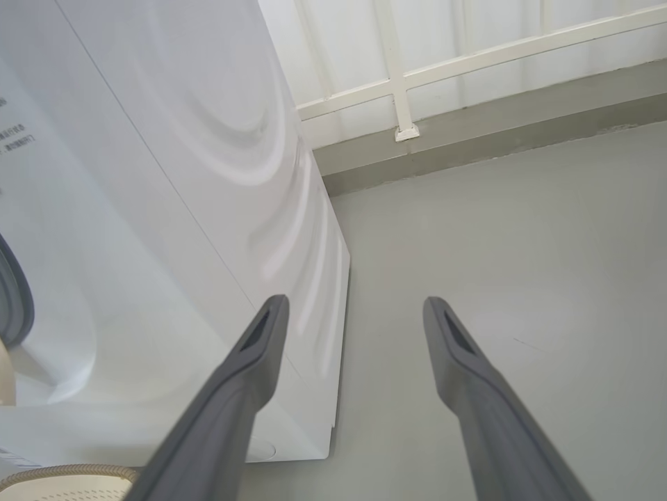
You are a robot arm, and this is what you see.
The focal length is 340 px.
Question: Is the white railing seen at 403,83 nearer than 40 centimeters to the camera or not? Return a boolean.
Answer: False

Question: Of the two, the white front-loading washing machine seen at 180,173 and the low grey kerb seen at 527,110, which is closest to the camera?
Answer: The white front-loading washing machine.

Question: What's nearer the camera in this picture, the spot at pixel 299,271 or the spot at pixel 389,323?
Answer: The spot at pixel 299,271.

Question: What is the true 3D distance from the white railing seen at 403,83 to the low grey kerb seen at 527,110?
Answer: 34.5 centimeters.

